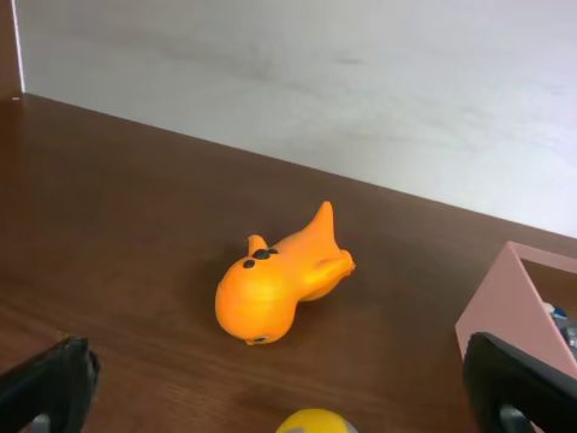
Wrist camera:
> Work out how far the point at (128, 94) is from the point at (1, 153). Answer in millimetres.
219 mm
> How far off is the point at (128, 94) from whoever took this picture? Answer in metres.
0.633 m
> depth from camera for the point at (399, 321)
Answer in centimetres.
36.7 cm
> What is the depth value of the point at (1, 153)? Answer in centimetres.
47.7 cm
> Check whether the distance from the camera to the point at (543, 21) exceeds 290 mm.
yep
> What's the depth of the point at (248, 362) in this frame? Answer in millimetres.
293 mm
